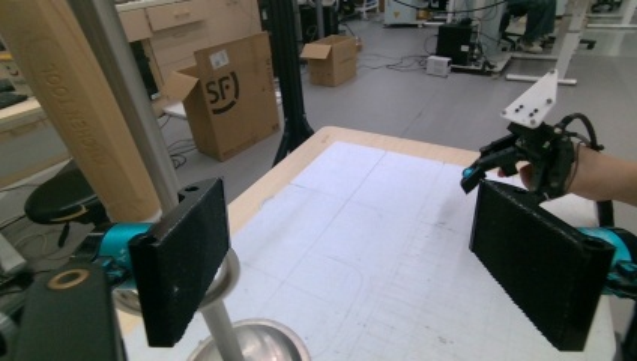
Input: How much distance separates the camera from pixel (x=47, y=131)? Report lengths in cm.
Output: 167.7 cm
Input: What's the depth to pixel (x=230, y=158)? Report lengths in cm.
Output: 210.0 cm
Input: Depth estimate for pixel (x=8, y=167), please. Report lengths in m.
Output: 1.592 m
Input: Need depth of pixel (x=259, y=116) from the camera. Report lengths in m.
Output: 2.191 m
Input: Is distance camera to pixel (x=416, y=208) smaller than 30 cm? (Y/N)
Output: N
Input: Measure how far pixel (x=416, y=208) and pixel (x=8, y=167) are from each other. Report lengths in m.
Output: 1.987 m
